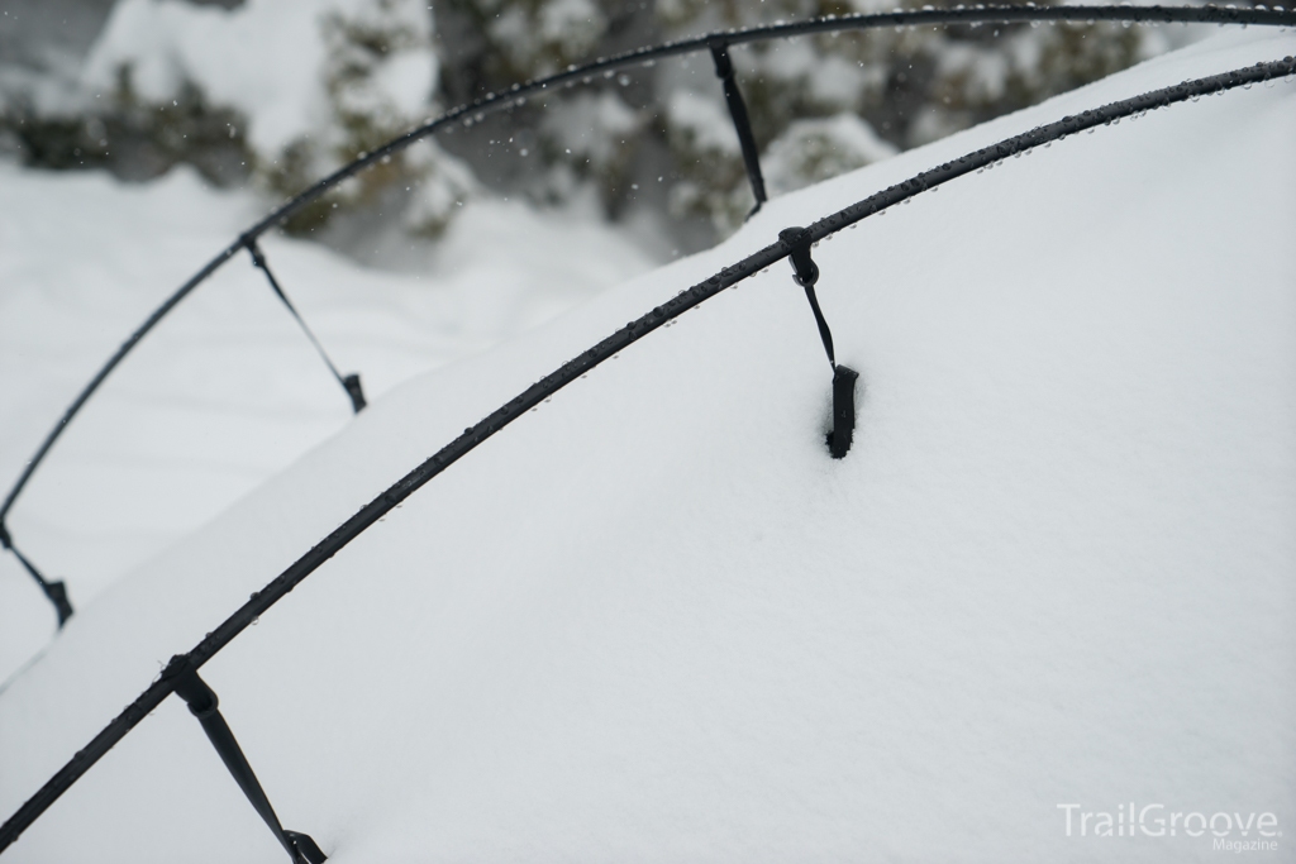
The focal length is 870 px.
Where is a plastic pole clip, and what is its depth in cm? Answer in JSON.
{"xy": [839, 371], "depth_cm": 38.1}
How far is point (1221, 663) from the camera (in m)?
0.312
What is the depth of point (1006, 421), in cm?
37.4
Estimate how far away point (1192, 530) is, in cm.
33.6
